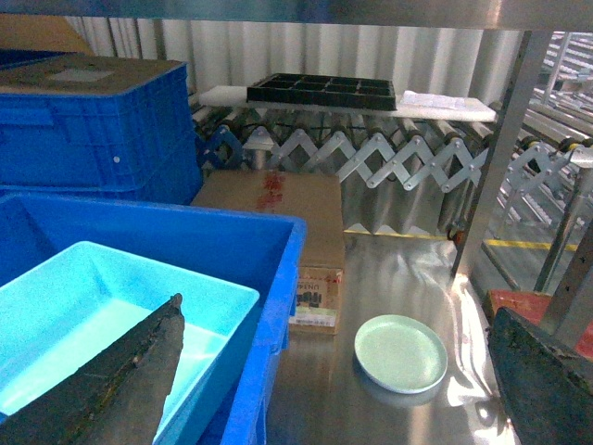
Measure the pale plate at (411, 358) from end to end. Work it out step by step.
Actual size ≈ 18.8 cm
Edges: (355, 339), (446, 370)
Apparent size = √((446 − 355)² + (370 − 339)²) = 96 px
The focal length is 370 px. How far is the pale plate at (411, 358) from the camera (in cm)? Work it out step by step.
Depth = focal length × actual size ÷ apparent size = 370 × 18.8 ÷ 96 = 72.5 cm
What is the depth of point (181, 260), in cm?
58.2
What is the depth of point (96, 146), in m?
0.626
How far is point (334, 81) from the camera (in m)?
1.363
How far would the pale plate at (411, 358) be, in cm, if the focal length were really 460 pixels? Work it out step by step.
Depth = focal length × actual size ÷ apparent size = 460 × 18.8 ÷ 96 = 90.1 cm
